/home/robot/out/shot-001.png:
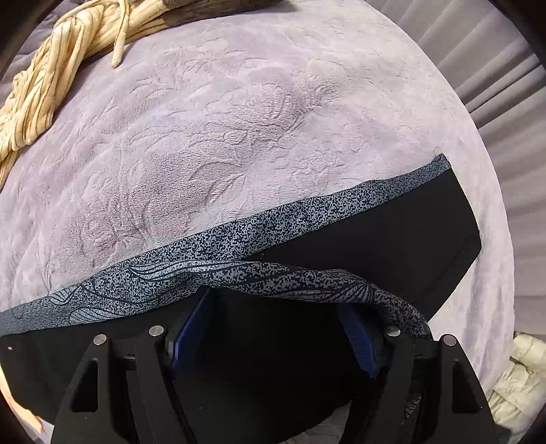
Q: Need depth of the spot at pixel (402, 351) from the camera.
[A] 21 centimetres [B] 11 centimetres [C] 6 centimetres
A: C
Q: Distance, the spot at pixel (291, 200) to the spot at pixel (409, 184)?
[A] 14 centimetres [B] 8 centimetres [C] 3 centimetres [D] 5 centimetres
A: A
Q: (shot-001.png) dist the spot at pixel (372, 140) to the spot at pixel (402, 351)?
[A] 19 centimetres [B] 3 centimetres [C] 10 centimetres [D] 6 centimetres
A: A
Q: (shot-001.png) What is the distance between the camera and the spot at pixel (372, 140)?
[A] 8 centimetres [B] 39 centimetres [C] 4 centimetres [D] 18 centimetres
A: D
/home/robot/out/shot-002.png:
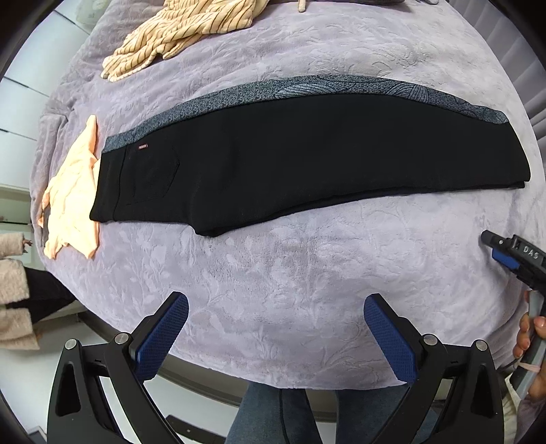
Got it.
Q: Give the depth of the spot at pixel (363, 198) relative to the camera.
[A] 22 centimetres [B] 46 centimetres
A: A
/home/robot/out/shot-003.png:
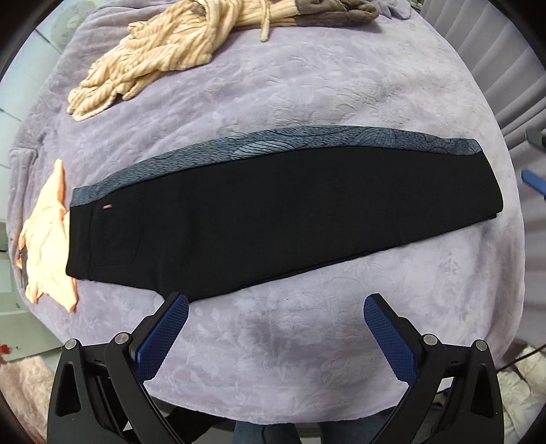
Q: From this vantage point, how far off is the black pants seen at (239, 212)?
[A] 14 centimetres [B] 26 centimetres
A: B
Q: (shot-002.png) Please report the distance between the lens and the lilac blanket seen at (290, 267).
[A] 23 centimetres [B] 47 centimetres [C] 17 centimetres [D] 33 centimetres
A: A
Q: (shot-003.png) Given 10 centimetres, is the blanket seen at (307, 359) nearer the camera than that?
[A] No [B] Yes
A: A
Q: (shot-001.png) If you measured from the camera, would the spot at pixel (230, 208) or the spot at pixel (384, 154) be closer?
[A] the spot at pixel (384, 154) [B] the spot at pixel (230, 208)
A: B
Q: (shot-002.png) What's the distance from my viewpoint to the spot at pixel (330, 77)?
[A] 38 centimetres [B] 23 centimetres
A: B
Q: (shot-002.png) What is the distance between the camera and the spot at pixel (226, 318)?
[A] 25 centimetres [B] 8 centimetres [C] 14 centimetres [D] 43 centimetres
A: A
